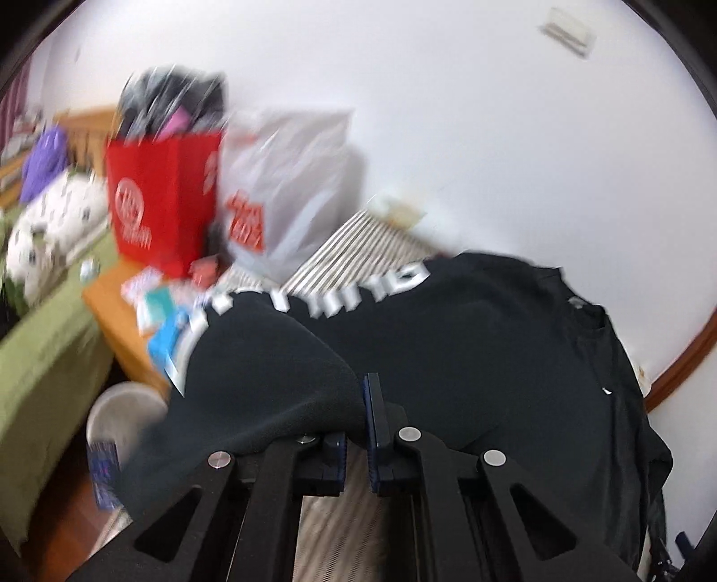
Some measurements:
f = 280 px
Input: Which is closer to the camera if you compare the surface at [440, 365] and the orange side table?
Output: surface at [440, 365]
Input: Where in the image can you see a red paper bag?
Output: [166, 196]
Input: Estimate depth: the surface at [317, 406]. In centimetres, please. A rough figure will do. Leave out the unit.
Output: 9
